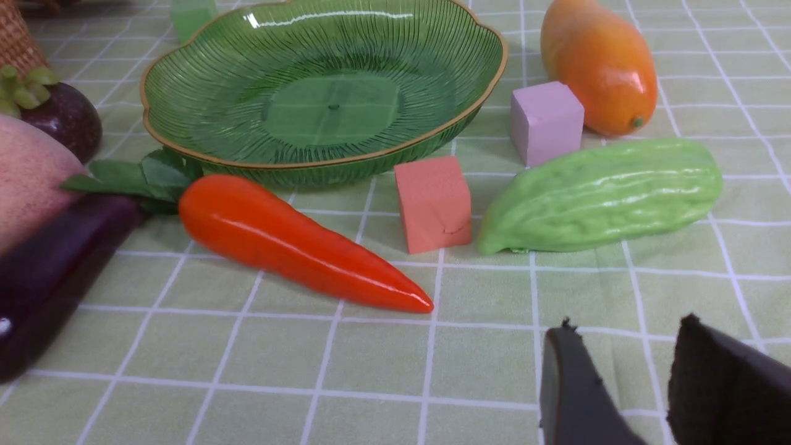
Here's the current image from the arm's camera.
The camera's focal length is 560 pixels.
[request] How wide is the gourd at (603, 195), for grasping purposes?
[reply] 1.9 inches.
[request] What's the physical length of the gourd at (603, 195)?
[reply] 4.7 inches.
